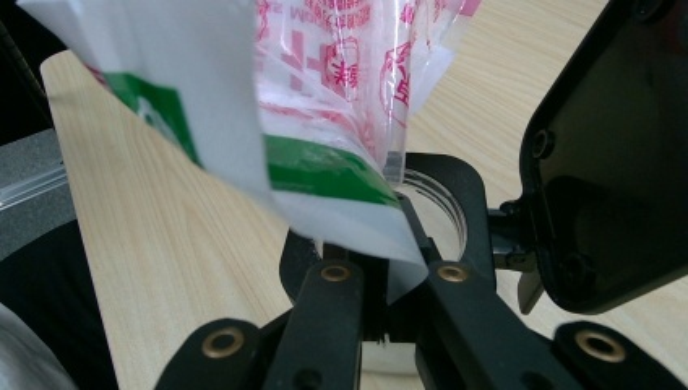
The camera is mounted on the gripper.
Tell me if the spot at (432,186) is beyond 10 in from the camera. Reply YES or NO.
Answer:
NO
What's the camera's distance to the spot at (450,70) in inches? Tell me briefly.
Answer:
The spot at (450,70) lies at roughly 12.9 in from the camera.
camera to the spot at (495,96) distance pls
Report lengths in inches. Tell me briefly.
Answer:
Along the camera's viewing axis, the spot at (495,96) is 11.9 in out.
